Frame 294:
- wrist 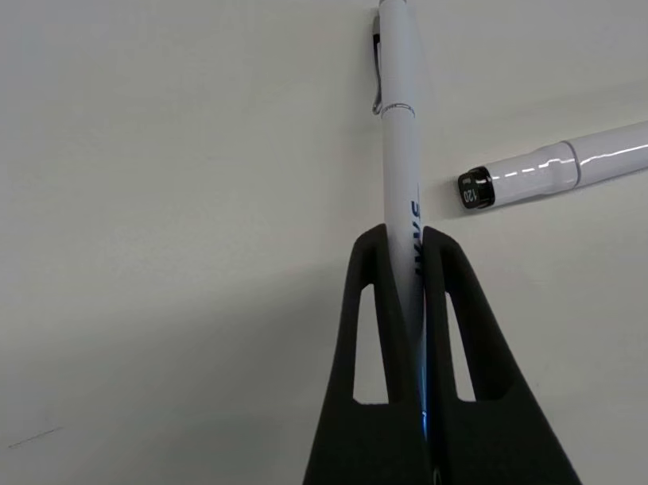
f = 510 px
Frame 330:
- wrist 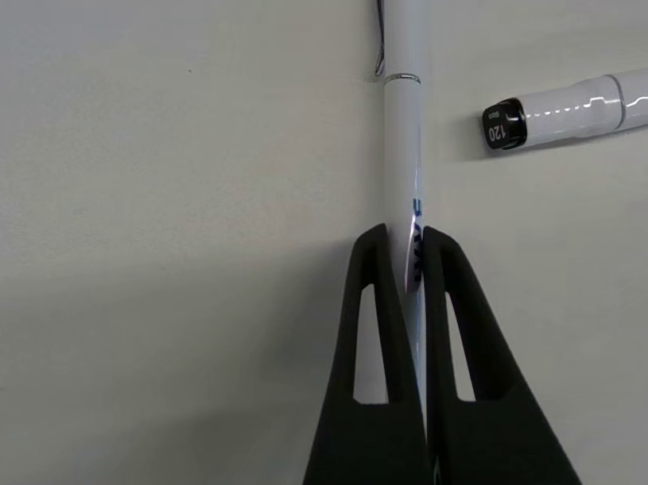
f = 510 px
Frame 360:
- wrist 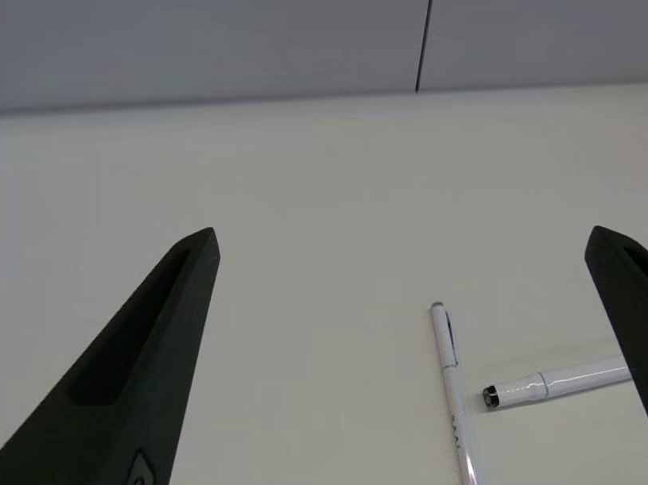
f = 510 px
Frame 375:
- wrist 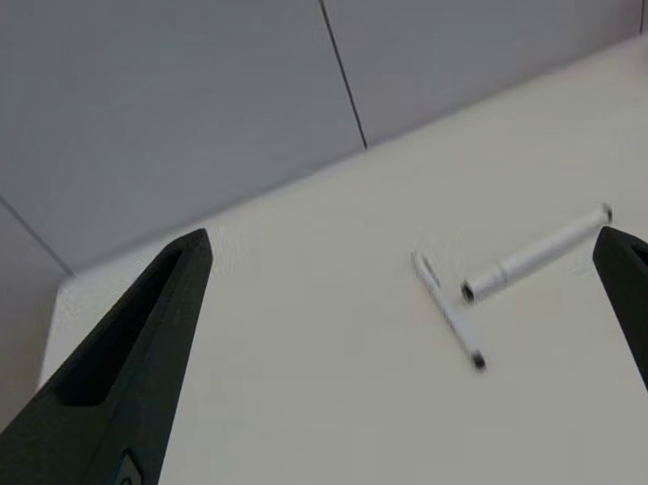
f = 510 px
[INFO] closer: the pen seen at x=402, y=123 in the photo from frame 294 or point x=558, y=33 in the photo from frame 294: pen seen at x=402, y=123 in the photo from frame 294
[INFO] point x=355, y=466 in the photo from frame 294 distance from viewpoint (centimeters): 7.2
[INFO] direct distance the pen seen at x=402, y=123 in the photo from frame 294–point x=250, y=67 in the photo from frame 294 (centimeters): 5.4
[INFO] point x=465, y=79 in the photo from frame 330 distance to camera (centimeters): 14.1
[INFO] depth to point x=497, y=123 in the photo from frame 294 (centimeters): 17.2
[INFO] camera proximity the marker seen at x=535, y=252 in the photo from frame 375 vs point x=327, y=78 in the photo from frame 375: marker seen at x=535, y=252 in the photo from frame 375
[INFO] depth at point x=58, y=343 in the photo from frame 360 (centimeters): 34.6
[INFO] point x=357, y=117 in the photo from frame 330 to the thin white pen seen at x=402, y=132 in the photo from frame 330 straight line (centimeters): 1.2
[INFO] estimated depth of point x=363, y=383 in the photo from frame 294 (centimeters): 15.0
